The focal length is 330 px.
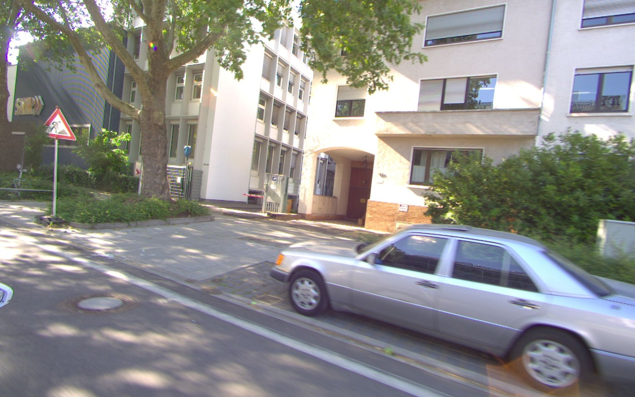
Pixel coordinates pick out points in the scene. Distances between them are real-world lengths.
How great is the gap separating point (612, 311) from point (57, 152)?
120ft

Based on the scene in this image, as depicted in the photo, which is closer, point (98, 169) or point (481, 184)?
point (481, 184)

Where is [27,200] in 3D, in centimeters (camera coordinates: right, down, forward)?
(-1148, -26, 1287)

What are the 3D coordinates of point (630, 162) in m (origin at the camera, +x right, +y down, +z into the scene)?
(10.03, -1.40, 10.51)

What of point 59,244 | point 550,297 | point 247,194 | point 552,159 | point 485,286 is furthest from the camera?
point 247,194

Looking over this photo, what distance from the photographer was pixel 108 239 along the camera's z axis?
784cm

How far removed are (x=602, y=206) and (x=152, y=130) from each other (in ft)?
44.5

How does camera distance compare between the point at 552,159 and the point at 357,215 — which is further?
the point at 357,215

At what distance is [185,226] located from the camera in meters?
10.7

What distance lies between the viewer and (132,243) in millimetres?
7659

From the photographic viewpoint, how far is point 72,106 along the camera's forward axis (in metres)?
27.5

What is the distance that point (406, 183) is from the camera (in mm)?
15324

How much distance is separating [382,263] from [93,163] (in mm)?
23413

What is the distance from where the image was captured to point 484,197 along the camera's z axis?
9713 millimetres

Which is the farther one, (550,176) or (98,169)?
(98,169)

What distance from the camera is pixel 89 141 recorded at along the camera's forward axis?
20.9 m

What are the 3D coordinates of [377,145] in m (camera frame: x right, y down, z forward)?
(2.88, -2.92, 16.06)

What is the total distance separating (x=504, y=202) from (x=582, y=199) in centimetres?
184

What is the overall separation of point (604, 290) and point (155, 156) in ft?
38.8

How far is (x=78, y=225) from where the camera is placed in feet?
28.2

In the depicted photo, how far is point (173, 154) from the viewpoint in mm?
24473

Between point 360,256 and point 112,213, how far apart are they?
7.98 meters

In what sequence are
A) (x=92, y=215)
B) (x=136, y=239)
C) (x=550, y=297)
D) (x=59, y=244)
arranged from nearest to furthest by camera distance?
(x=550, y=297)
(x=59, y=244)
(x=136, y=239)
(x=92, y=215)
